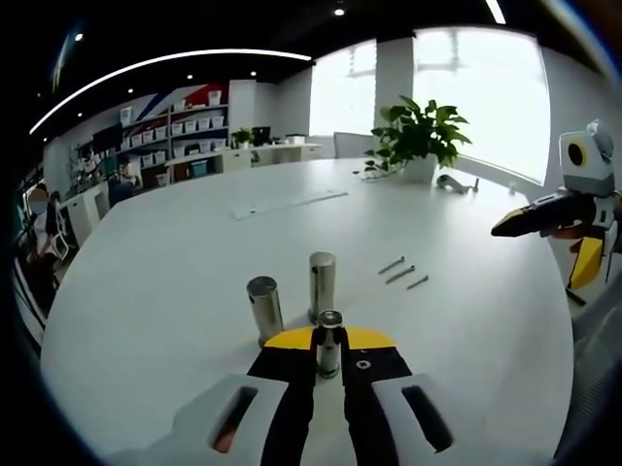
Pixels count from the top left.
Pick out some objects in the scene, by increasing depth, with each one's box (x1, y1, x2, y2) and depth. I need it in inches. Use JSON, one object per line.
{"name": "green potted plant", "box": [364, 96, 471, 183], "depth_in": 25.9}
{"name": "gray chair", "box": [333, 132, 374, 158], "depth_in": 62.3}
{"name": "green potted plant", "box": [231, 128, 254, 149], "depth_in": 110.6}
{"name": "white storage bin", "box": [184, 120, 196, 133], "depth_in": 138.3}
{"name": "white storage bin", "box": [208, 90, 222, 106], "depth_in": 141.6}
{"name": "white storage bin", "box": [173, 147, 185, 158], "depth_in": 142.2}
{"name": "white storage bin", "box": [211, 116, 225, 128], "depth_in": 153.2}
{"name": "white storage bin", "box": [199, 140, 212, 153], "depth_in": 156.2}
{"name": "white storage bin", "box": [213, 139, 226, 150], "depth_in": 162.7}

